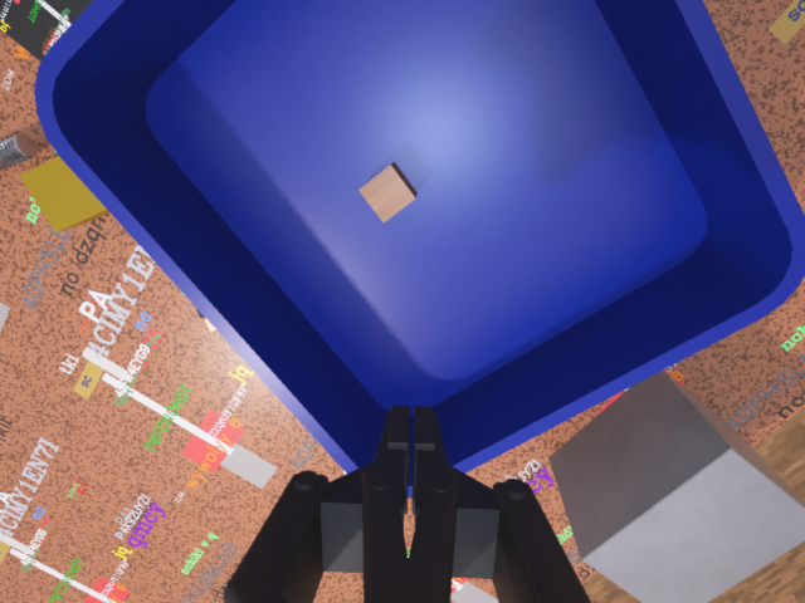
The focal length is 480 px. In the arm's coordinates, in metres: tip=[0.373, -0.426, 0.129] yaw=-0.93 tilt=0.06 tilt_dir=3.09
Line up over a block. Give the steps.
Block: at (389, 192)
Going straight down, the gripper lands at: (424, 288)
Error right in the picture: about -0.018 m
Error up in the picture: about 0.052 m
Picture right, in the arm's axes = (cos(yaw), sin(yaw)) = (cos(-0.93), sin(-0.93)) = (0.598, -0.802)
Picture up, in the arm's axes = (-sin(yaw), cos(yaw)) = (0.802, 0.598)
Move = error right * picture right + error up * picture up = -0.018 * (0.598, -0.802) + 0.052 * (0.802, 0.598) = (0.031, 0.046) m
New position = tip + move = (0.373, -0.426) + (0.031, 0.046) = (0.404, -0.380) m
Length of the move = sqrt(0.031^2 + 0.046^2) = 0.055 m
Lined up to begin with (within 0.02 m)? 0.055 >= 0.02, so no
